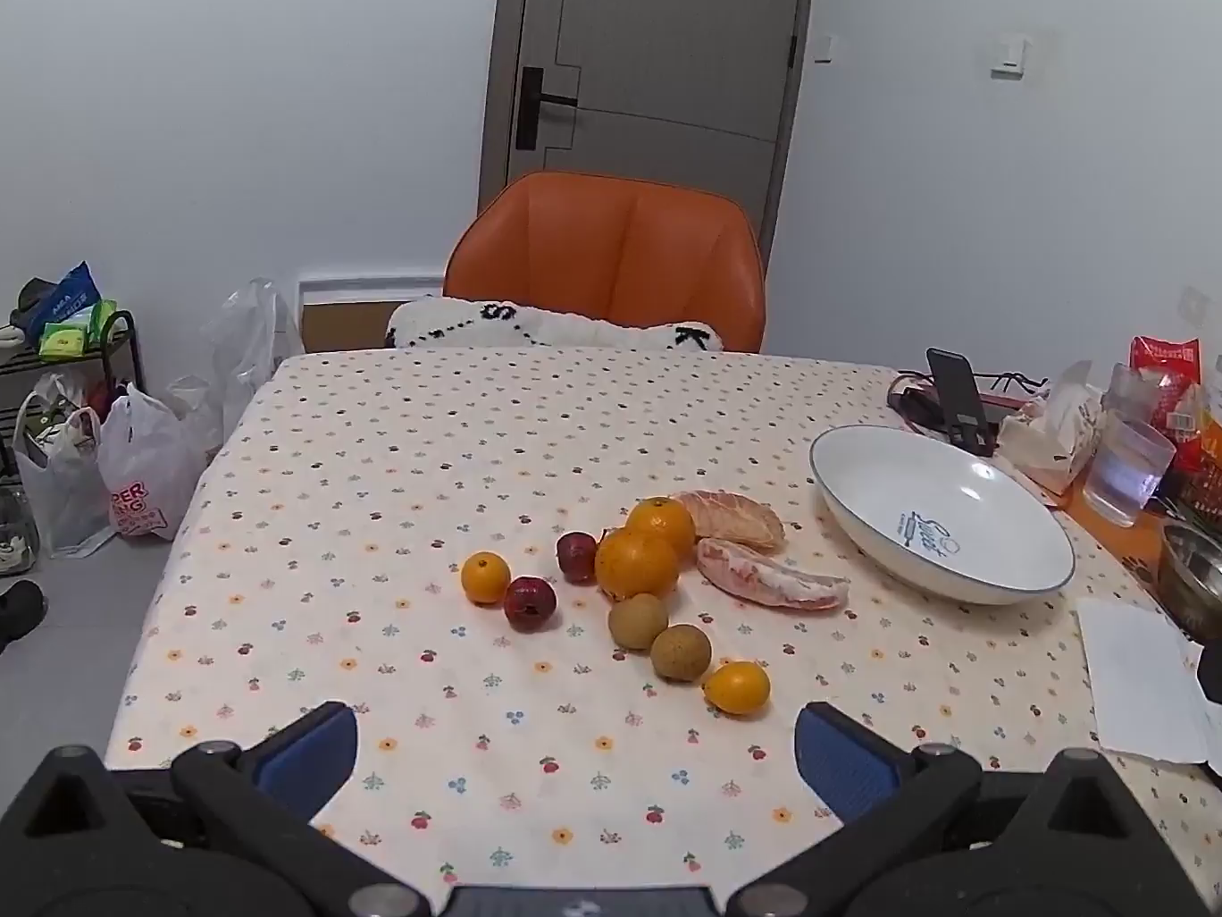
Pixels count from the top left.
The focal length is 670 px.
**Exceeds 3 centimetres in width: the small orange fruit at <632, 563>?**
Yep.

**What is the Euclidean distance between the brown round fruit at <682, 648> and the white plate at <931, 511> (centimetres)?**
28.4 centimetres.

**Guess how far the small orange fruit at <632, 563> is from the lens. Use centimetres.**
32.1 centimetres.

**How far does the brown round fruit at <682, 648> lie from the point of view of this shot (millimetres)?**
293 millimetres.

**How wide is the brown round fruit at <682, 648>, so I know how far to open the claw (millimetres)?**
28 millimetres.

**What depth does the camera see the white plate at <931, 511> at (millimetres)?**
456 millimetres.

